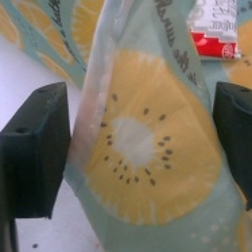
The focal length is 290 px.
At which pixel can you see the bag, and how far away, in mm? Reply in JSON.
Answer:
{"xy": [136, 165], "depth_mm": 85}

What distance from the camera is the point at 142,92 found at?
8.7cm

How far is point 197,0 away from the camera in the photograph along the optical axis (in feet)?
0.480

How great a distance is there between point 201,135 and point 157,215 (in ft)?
0.084

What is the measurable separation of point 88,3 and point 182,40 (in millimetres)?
51

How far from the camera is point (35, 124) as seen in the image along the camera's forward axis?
0.079m

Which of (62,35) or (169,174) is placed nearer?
(169,174)

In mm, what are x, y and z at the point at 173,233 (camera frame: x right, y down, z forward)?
(13, 29, 79)

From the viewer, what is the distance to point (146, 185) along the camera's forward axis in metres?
0.083

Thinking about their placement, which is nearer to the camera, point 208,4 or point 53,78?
point 208,4

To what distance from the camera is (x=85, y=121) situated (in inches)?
3.77

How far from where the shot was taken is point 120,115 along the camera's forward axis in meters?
0.089

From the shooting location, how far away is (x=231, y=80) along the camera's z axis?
0.140 meters

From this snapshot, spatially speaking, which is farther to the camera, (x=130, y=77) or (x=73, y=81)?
(x=73, y=81)

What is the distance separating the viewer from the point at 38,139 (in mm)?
74

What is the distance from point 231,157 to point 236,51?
0.226 ft

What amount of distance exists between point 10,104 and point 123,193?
11.2 cm

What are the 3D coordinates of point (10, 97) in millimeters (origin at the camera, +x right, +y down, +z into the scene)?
(-68, -17, 172)
